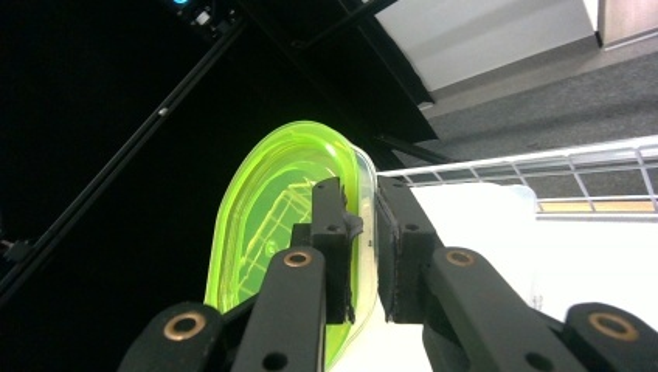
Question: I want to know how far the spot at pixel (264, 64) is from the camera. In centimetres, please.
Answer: Somewhere near 120.4 centimetres.

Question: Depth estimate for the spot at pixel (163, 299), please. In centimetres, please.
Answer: Estimated at 101.5 centimetres.

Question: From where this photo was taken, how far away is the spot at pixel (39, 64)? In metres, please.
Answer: It's about 0.855 metres away.

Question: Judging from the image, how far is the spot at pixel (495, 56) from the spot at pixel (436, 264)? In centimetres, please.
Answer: They're about 178.3 centimetres apart.

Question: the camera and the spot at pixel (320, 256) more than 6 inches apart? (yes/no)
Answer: no

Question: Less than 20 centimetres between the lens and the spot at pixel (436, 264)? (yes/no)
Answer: yes

